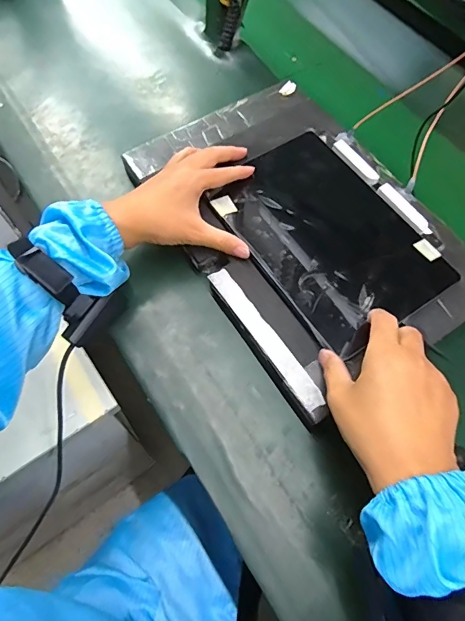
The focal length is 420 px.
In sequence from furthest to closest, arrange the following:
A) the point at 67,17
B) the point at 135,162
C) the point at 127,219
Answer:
the point at 67,17 → the point at 135,162 → the point at 127,219

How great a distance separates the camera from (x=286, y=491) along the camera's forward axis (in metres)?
0.379

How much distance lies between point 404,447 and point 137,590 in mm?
369

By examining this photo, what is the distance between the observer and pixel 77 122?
1.850ft

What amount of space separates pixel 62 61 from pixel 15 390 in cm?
51.1

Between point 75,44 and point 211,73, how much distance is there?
0.219 m

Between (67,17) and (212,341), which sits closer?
(212,341)

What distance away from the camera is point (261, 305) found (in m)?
0.427

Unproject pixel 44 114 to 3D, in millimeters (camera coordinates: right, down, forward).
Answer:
(-253, -264, 564)

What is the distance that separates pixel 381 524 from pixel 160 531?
354 millimetres

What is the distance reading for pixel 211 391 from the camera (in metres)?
0.414

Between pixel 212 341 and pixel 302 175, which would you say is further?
pixel 302 175

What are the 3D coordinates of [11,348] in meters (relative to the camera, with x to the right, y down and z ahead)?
(-0.187, 0.032, 0.357)

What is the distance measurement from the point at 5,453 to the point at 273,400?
1.070 ft

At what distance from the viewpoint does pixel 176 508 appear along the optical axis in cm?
54.6

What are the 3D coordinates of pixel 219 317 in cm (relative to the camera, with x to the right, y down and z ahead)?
(-1.4, 0.7, 45.0)

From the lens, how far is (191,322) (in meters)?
0.449

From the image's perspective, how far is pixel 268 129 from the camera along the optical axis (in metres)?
0.531

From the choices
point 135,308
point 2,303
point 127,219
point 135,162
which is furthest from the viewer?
point 135,162

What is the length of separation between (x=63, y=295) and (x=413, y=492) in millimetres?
330

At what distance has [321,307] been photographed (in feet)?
1.360

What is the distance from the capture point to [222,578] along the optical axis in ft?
1.647
